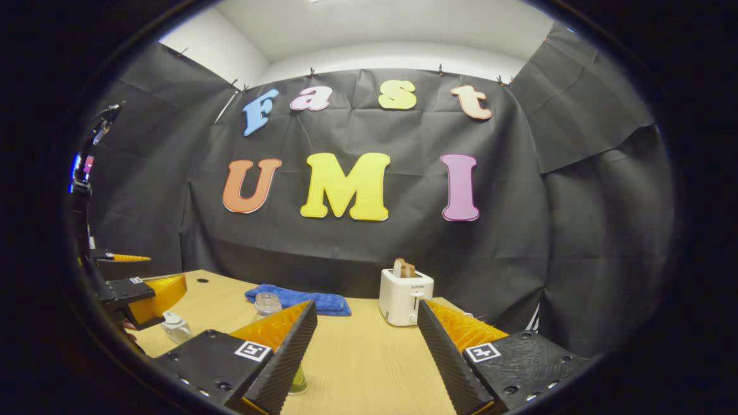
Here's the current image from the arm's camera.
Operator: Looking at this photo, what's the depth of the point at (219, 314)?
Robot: 35.1cm
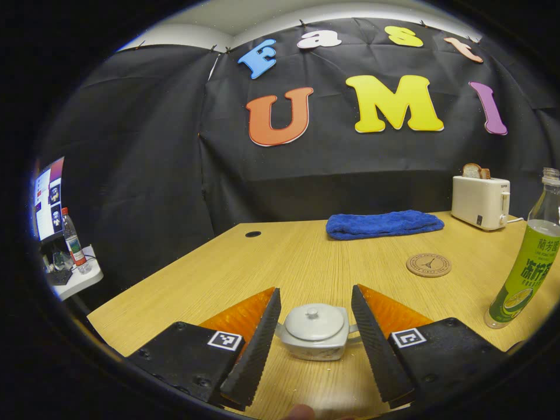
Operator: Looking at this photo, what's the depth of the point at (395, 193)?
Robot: 55.9cm
